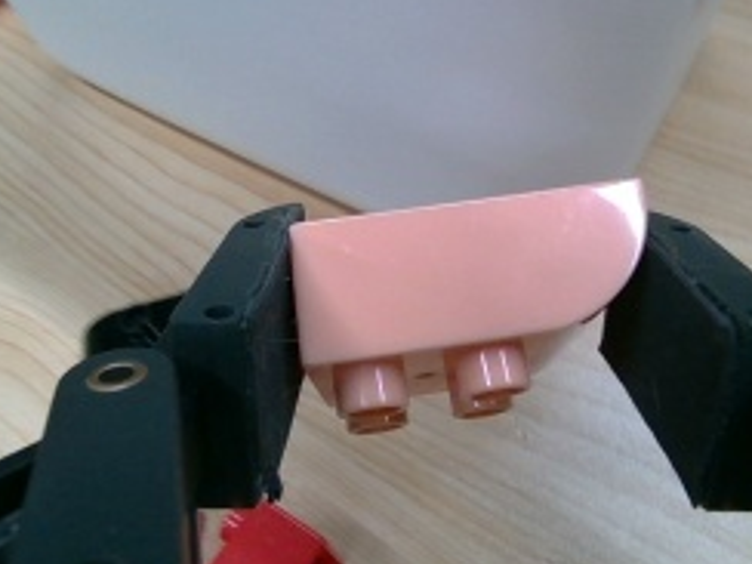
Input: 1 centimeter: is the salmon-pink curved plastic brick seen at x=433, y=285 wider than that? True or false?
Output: True.
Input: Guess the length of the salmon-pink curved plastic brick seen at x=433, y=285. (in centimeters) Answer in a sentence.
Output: The estimate for the length of the salmon-pink curved plastic brick seen at x=433, y=285 is 4.2 centimeters.
